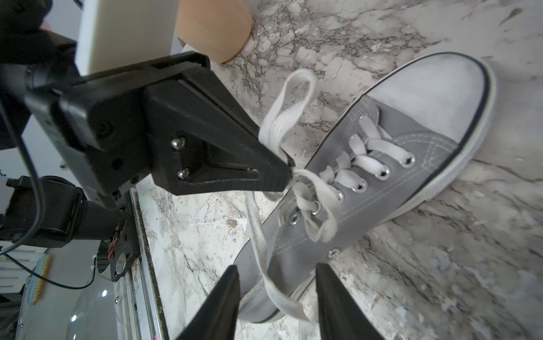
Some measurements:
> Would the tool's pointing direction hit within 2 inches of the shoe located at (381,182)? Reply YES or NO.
NO
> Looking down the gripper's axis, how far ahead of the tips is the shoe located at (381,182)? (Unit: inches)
Projected onto the approach axis, the distance from the fingertips to the shoe located at (381,182) comes to 1.7 inches.
